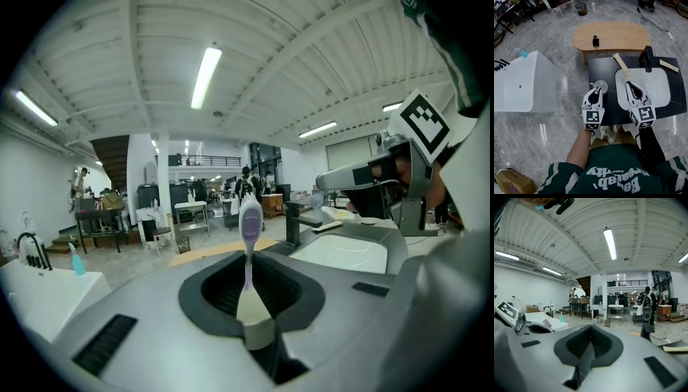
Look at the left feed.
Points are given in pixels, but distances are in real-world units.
direct distance pixel [284, 151]–pixel [348, 195]: 560 cm
pixel [348, 195] camera depth: 14 cm
deeper of pixel [321, 161] and pixel [284, 151]: Pixel [284, 151]
pixel [306, 138] camera depth: 412 cm
closer: pixel [202, 183] or pixel [193, 123]: Pixel [193, 123]
